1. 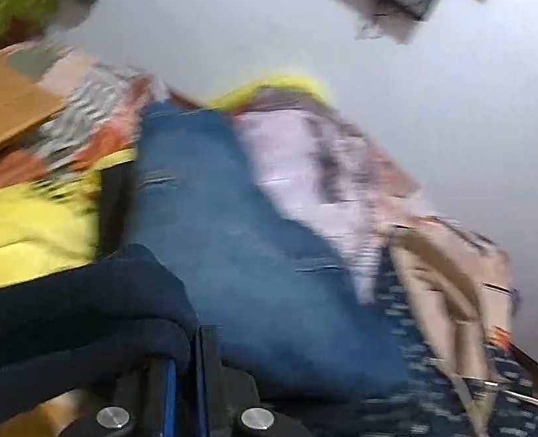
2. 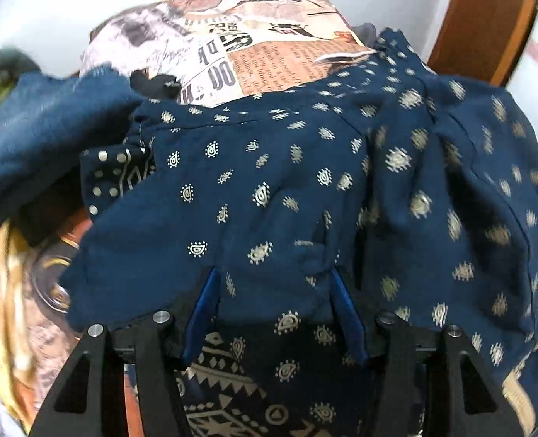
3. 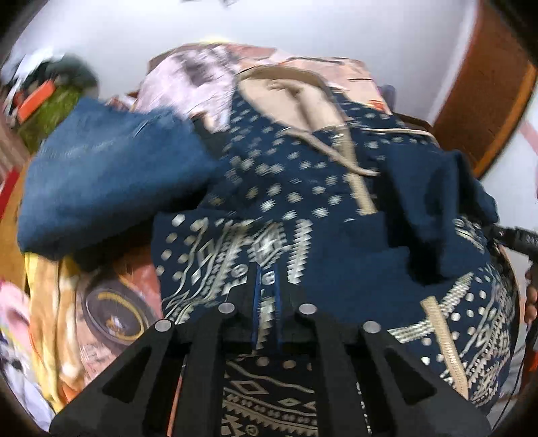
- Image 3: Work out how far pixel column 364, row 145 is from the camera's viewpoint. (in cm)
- The camera sees pixel column 364, row 145 at a depth of 22.6 cm.
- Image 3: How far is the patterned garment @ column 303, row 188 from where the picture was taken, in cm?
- The patterned garment @ column 303, row 188 lies at roughly 22.0 cm from the camera.
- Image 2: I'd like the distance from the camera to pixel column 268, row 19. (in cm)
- The distance from the camera to pixel column 268, row 19 is 46.0 cm.
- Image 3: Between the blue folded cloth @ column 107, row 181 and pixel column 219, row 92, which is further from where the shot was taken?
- Checking pixel column 219, row 92 against the blue folded cloth @ column 107, row 181, the farther from the camera turns out to be pixel column 219, row 92.
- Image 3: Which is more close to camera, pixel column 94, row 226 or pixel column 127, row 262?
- In the comparison between pixel column 94, row 226 and pixel column 127, row 262, the closer to the camera is pixel column 94, row 226.
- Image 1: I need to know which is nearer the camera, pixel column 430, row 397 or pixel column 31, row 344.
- Depth-wise, of pixel column 430, row 397 and pixel column 31, row 344, the nearer is pixel column 31, row 344.
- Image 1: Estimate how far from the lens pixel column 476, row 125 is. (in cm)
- From the lens, pixel column 476, row 125 is about 141.3 cm away.
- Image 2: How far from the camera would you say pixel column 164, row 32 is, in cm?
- Pixel column 164, row 32 sits 38.3 cm from the camera.
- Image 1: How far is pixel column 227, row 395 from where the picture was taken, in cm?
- In camera coordinates, pixel column 227, row 395 has a depth of 8.6 cm.
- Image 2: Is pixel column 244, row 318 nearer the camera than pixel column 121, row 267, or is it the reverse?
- Between pixel column 244, row 318 and pixel column 121, row 267, the one more in the foreground is pixel column 244, row 318.
